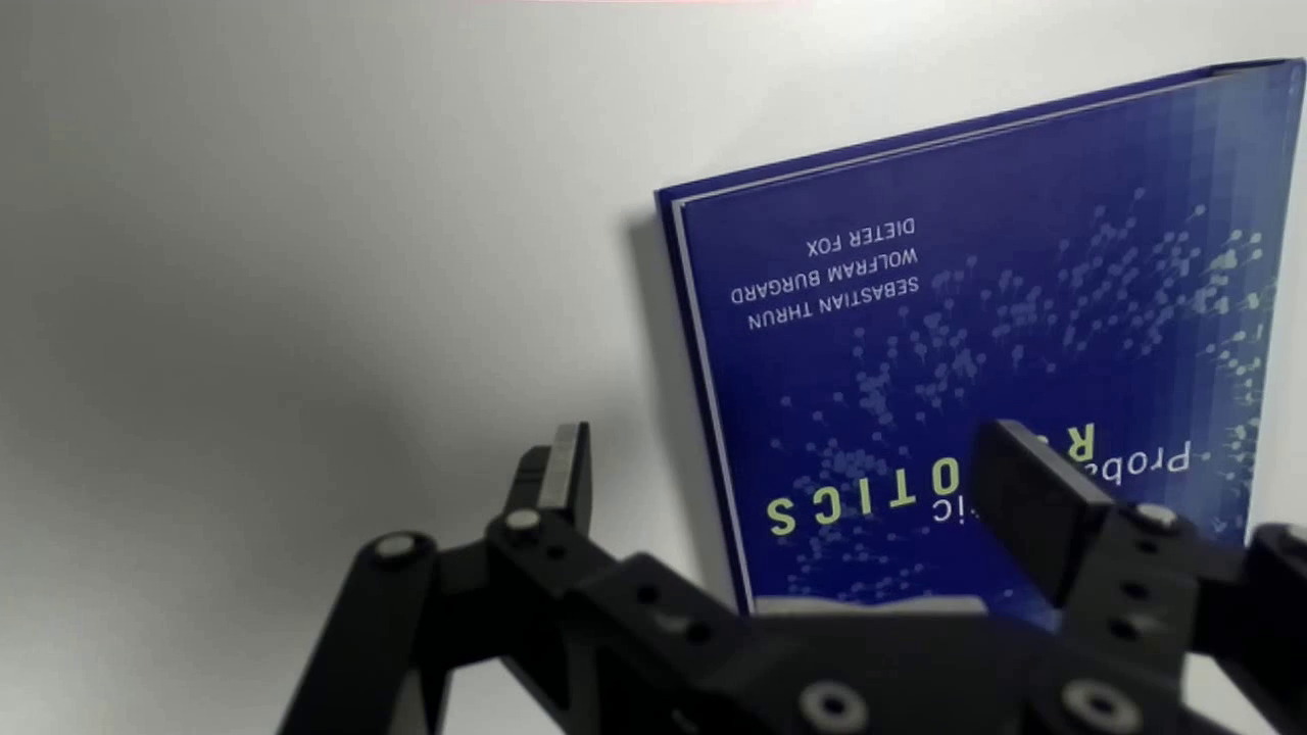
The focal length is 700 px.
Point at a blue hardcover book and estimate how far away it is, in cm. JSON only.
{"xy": [1005, 266], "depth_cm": 23.2}
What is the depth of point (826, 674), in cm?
7.5
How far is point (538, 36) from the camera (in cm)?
22.7
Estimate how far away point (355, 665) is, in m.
0.084
